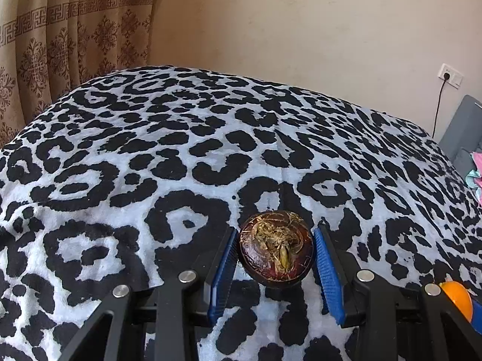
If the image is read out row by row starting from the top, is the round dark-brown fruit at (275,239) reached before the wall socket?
No
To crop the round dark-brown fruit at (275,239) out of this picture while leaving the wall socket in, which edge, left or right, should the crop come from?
Left
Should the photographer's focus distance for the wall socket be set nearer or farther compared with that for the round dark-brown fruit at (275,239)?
Farther
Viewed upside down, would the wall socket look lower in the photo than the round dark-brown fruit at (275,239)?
Yes
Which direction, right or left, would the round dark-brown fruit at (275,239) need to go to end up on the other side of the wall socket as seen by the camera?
Right
